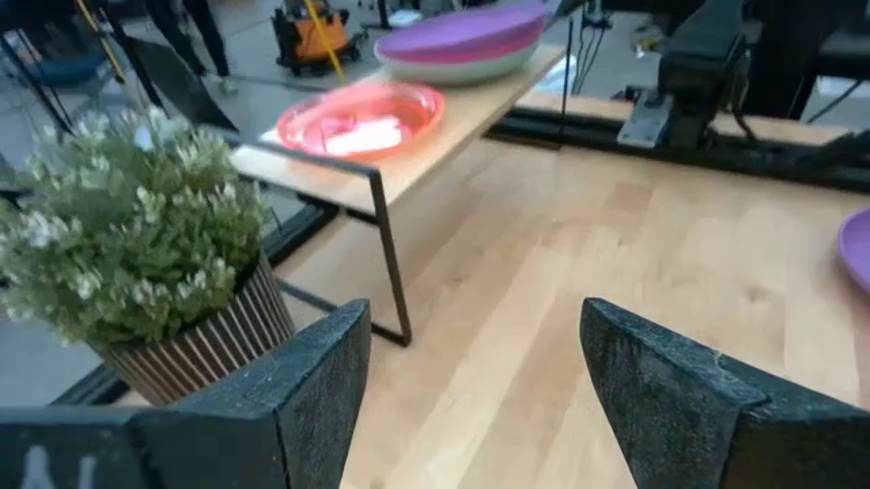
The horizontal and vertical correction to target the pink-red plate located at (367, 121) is 80mm left and 26mm up.
